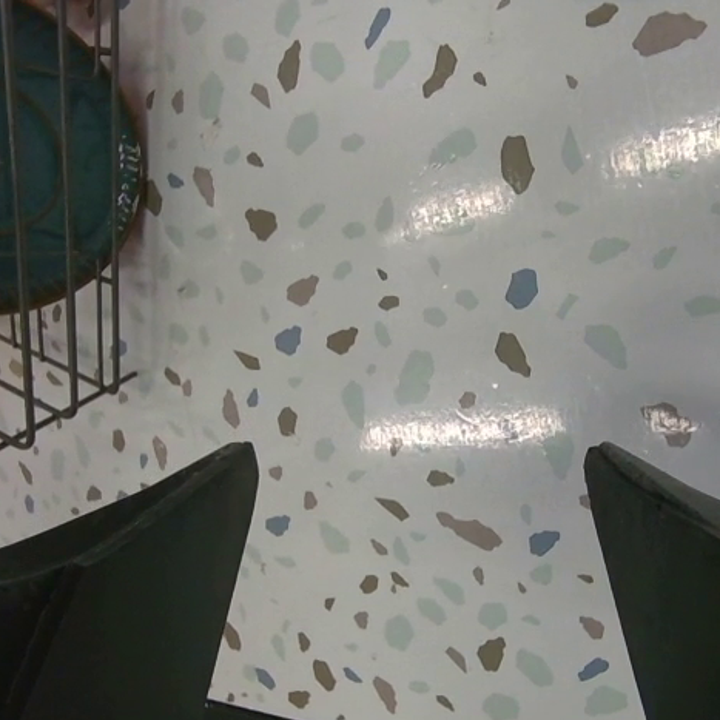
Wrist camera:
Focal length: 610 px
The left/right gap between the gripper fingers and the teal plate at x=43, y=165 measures 0.176 meters left.
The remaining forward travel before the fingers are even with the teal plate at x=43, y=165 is 0.173 meters.
